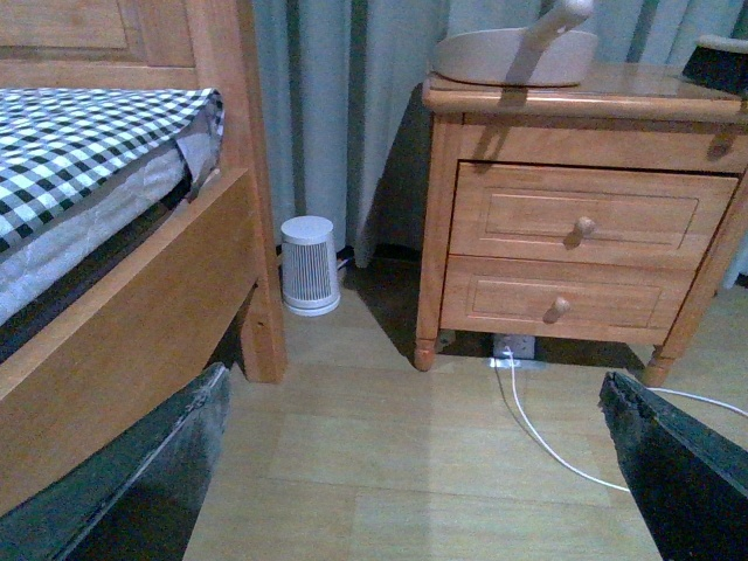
fingertips to the checked sheet near 83,142, forward component along the gripper's axis only?
Answer:
286 mm from the fingertips.
Sideways, where's the checked sheet near 83,142 compared to the fingertips?
Answer:
My estimate is 231 mm left.
